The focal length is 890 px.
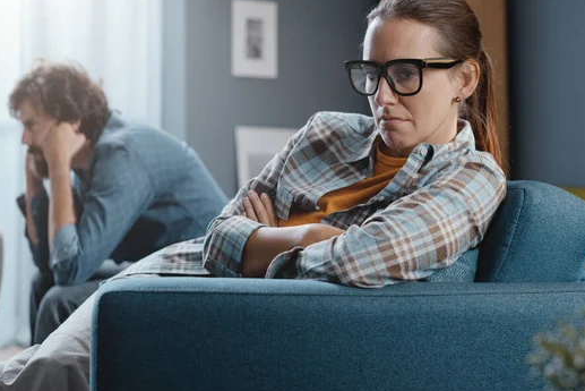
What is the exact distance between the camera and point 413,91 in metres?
1.69

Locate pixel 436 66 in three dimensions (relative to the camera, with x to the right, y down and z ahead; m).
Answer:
(0.27, -0.24, 1.69)

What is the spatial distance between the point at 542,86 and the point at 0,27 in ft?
8.65

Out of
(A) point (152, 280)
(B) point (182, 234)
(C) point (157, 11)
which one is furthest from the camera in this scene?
(C) point (157, 11)

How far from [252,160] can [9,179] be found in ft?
4.13

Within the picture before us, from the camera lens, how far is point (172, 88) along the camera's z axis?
15.7ft

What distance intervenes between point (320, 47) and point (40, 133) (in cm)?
222

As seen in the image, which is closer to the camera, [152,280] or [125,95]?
[152,280]

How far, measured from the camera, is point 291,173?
1.89m

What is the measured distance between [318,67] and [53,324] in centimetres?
278

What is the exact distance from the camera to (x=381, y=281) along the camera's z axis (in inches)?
56.1

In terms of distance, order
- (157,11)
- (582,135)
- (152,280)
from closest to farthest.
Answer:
1. (152,280)
2. (582,135)
3. (157,11)

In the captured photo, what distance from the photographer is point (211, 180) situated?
308cm

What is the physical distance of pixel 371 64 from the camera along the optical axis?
1.70 m

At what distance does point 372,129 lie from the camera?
1.95 meters

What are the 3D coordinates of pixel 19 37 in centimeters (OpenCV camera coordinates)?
(-135, -78, 439)

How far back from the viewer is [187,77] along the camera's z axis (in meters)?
4.72

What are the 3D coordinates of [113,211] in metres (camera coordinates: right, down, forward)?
(-0.57, 0.05, 2.83)

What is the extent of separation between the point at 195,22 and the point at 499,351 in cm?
363

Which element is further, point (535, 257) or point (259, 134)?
point (259, 134)

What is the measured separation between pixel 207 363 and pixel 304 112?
12.3 feet

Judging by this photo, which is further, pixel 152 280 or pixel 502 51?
pixel 502 51

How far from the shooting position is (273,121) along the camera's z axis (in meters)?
4.92
